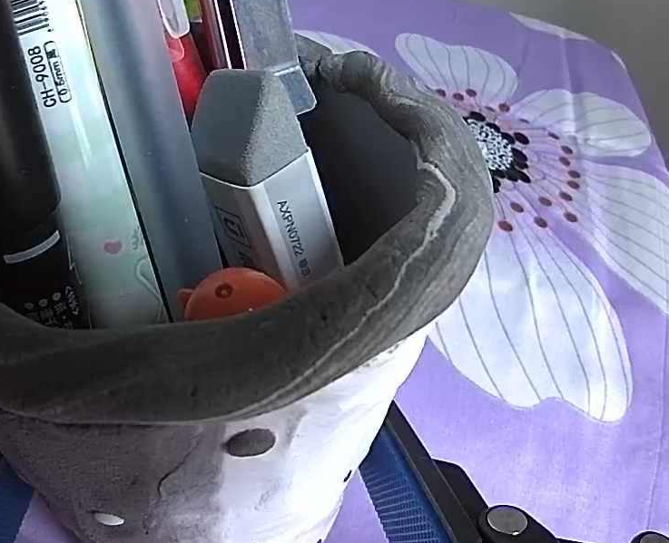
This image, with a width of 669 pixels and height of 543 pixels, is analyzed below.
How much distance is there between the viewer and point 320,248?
0.251 feet

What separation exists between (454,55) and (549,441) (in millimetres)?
240

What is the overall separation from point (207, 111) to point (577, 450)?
139mm

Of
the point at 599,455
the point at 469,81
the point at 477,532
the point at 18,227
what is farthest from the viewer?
the point at 469,81

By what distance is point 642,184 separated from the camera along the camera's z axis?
24.3cm

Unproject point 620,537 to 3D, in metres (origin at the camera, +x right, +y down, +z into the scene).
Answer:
(0.085, 0.072, 0.130)

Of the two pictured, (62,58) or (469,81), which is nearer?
(62,58)

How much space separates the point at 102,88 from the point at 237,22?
0.020 metres

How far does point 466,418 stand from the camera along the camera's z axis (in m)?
0.152

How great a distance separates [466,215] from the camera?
0.187ft

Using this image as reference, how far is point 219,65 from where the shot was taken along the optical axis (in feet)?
0.241

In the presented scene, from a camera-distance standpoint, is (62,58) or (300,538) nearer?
(62,58)

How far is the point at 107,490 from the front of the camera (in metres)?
0.060

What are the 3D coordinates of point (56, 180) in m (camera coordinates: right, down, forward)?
(-0.033, -0.011, 0.060)

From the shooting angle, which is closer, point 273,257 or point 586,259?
point 273,257

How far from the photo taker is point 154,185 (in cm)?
6.9

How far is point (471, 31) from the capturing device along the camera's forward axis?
13.76 inches

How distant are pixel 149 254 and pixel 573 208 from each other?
0.666 ft

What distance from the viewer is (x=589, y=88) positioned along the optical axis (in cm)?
31.1

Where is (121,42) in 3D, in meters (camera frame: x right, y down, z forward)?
(-0.026, -0.029, 0.062)

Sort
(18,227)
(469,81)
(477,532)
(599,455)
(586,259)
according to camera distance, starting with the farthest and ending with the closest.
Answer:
(469,81), (586,259), (599,455), (477,532), (18,227)

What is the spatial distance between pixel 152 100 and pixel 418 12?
1.127 ft

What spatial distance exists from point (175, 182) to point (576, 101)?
0.291 metres
